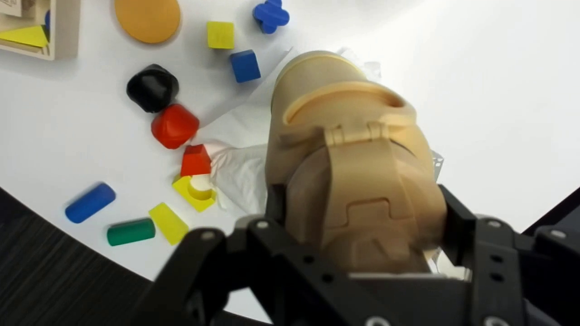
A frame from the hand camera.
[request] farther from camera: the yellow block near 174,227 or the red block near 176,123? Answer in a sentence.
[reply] Depth comparison of the yellow block near 174,227 and the red block near 176,123: the farther is the yellow block.
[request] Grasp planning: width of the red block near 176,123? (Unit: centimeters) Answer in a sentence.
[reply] The physical width of the red block near 176,123 comes out to 5.6 centimetres.
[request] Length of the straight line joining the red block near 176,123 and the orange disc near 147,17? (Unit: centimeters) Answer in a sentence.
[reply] From the red block near 176,123 to the orange disc near 147,17 it is 13.0 centimetres.
